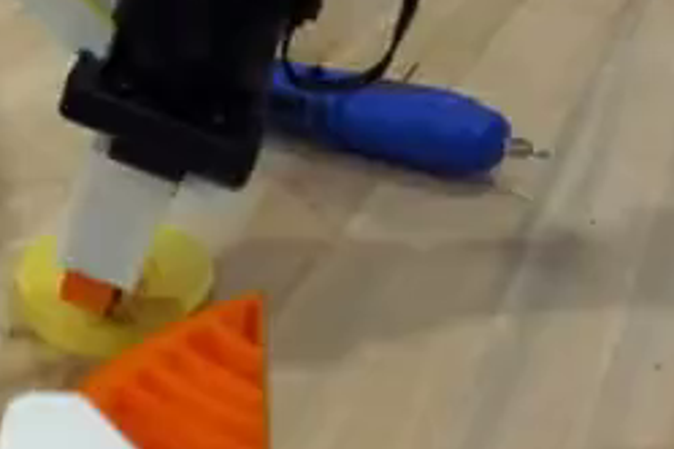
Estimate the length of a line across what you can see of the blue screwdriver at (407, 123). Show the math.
Physical span: about 4.5 cm
Edges: (397, 163), (417, 84)
Span in the image = sqrt((417 - 397)^2 + (163 - 84)^2) = 81 px
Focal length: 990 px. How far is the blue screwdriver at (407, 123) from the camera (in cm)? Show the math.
Distance from the camera = focal length * physical span / span in the image = 990 * 4.5 / 81 = 55.0 cm
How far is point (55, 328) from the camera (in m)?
0.42
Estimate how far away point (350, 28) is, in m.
0.74
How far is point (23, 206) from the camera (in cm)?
51.5
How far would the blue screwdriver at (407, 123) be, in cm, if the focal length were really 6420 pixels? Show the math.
Distance from the camera = focal length * physical span / span in the image = 6420 * 4.5 / 81 = 356.7 cm
